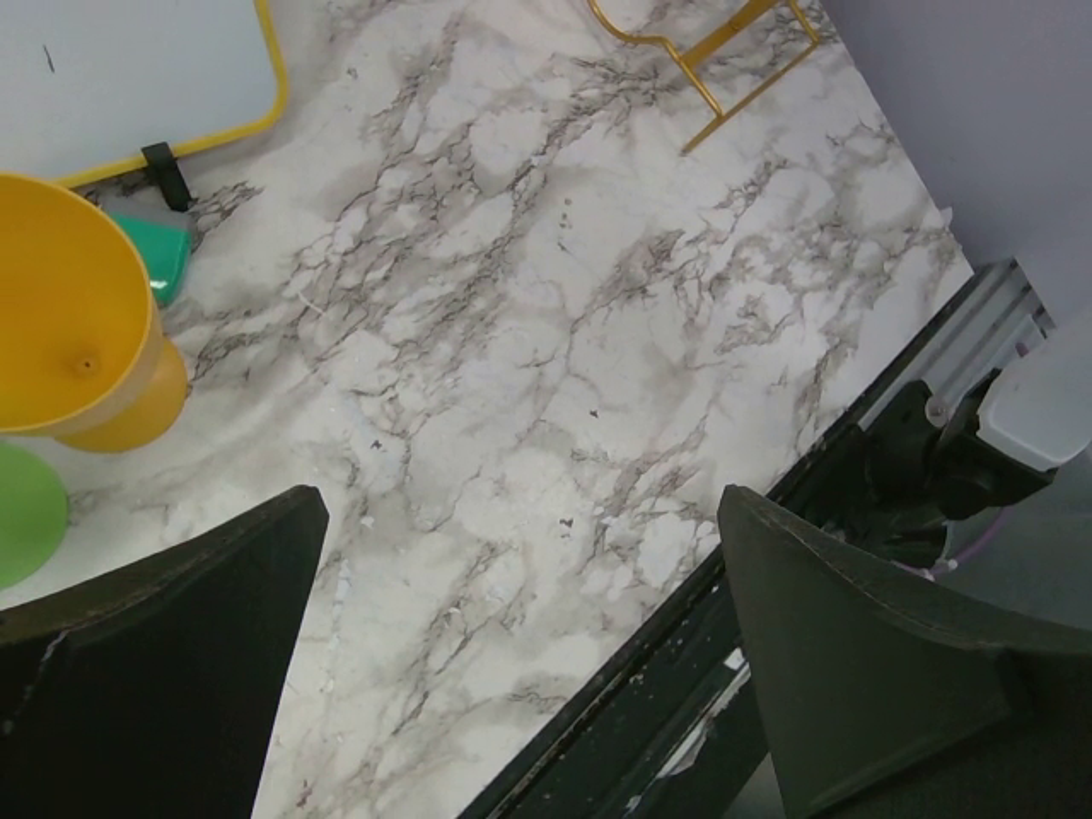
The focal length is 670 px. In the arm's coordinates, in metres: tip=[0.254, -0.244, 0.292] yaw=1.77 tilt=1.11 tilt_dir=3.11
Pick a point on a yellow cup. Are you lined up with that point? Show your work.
Yellow cup: at (92, 376)
Where the gripper would land if it went straight down: (346, 529)
Offset right in the image ≈ -0.127 m
Offset up in the image ≈ 0.068 m
Image right, in the arm's axes = (cos(yaw), sin(yaw)) = (cos(1.77), sin(1.77)) = (-0.198, 0.980)
Image up, in the arm's axes = (-sin(yaw), cos(yaw)) = (-0.980, -0.198)
Move = offset right × image right + offset up × image up = -0.127 × (-0.198, 0.980) + 0.068 × (-0.980, -0.198) = (-0.041, -0.138) m
Goal = tip + move = (0.254, -0.244) + (-0.041, -0.138) = (0.213, -0.382) m
Distance to move = √((-0.041)² + (-0.138)²) = 0.144 m
Lined up (within 0.02 m)? 0.144 ≥ 0.02, so no
